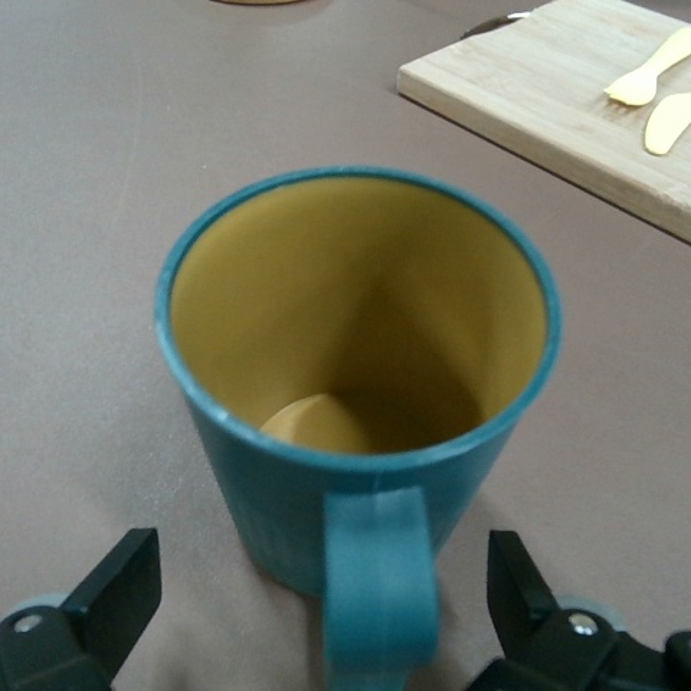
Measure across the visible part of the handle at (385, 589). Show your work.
Physical size ≈ 1.8 cm
Opposite edges: (326, 589), (436, 589)
Apparent size = 436 − 326 = 110 px
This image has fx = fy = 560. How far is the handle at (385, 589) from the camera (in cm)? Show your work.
Distance from the camera = focal length × physical size ÷ apparent size = 560 × 1.8 ÷ 110 = 9.2 cm
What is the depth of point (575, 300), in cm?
25.3
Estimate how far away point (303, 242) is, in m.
0.149
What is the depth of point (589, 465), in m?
0.200
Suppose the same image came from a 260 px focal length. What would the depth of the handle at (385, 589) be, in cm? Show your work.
Distance from the camera = focal length × physical size ÷ apparent size = 260 × 1.8 ÷ 110 = 4.3 cm
